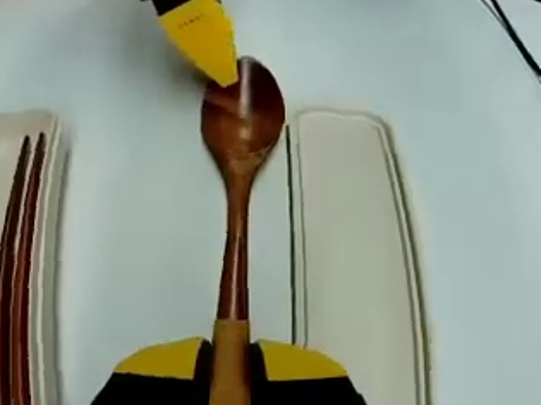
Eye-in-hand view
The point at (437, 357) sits 5 inches from the camera.
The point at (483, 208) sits 7 inches from the camera.
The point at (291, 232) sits 6 inches from the camera.
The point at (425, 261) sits 6 inches from the camera.
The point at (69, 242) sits 5 inches from the camera.
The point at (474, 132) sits 8 inches from the camera.
